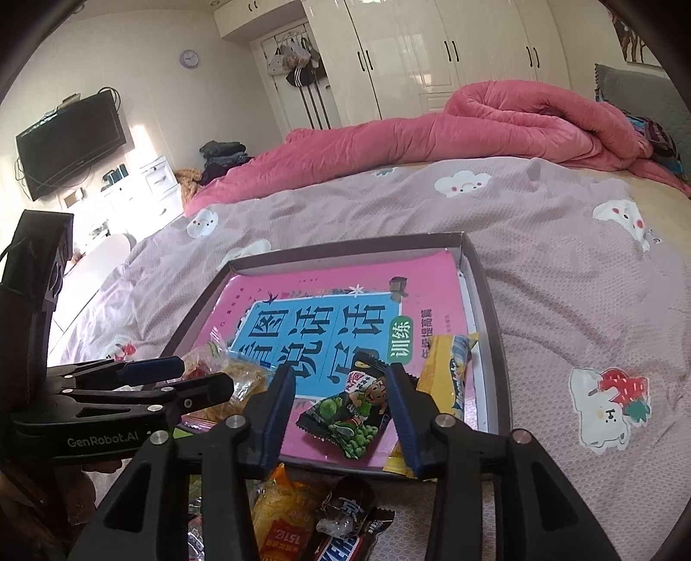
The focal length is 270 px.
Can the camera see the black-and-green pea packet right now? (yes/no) yes
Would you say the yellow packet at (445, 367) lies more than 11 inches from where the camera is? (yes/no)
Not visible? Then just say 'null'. no
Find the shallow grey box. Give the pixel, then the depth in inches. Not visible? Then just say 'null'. (488, 302), 7.0 inches
